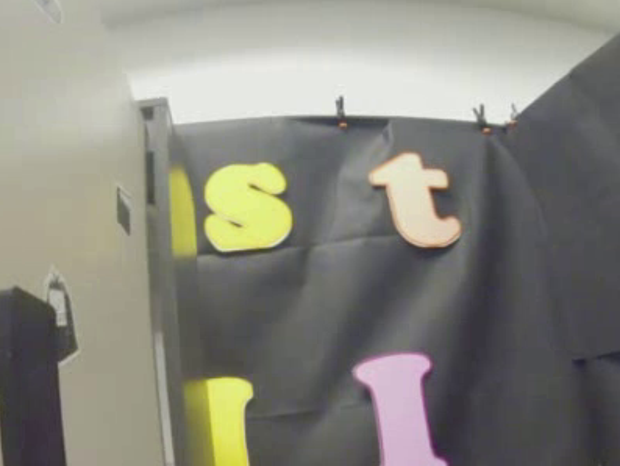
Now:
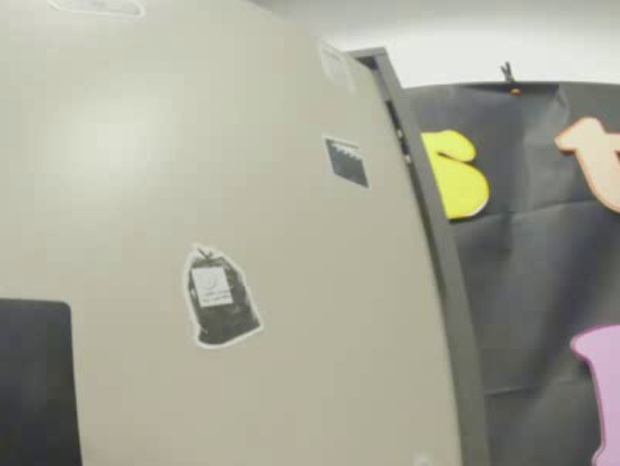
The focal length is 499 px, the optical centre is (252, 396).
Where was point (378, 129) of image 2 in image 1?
[139, 179]
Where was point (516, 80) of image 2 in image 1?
[346, 114]
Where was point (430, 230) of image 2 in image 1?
[153, 275]
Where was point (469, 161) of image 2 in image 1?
[278, 194]
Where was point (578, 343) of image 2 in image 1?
[360, 370]
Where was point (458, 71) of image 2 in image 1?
[287, 104]
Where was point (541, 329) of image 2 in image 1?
[325, 356]
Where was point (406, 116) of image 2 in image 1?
[161, 167]
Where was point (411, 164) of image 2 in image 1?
[151, 215]
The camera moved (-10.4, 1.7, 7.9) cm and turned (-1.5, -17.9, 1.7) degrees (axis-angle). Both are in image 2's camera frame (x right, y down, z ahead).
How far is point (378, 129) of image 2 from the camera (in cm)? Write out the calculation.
In image 1: (139, 179)
Lens distortion: too large to triangulate
Depth by eye ≈ 37.9 cm
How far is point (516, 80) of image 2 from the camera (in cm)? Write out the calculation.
In image 1: (346, 114)
Lens distortion: too large to triangulate
Depth by eye ≈ 85.0 cm
